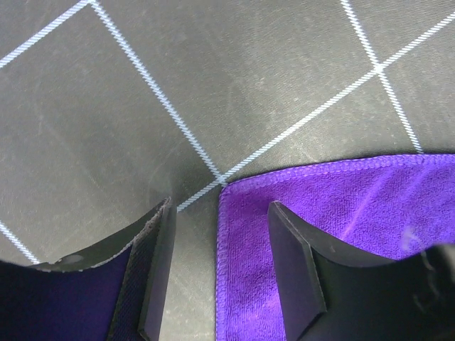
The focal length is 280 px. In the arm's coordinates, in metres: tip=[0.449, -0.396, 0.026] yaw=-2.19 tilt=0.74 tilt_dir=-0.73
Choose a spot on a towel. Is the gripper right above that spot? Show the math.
Towel: pixel (389, 205)
Going straight down, the gripper lands at: (221, 204)
Error right in the image ~ 0.101 m
Error up in the image ~ -0.004 m
Image right, in the arm's axes = (cos(yaw), sin(yaw)) = (cos(-2.19), sin(-2.19)) = (-0.580, -0.814)
Image up, in the arm's axes = (-sin(yaw), cos(yaw)) = (0.814, -0.580)
Move = error right * image right + error up * image up = 0.101 * (-0.580, -0.814) + (-0.004) * (0.814, -0.580) = (-0.062, -0.080) m
New position = tip + move = (0.449, -0.396) + (-0.062, -0.080) = (0.387, -0.476) m
Length of the move = sqrt((-0.062)**2 + (-0.080)**2) = 0.101 m
Lined up (within 0.02 m)? 0.101 >= 0.02, so no
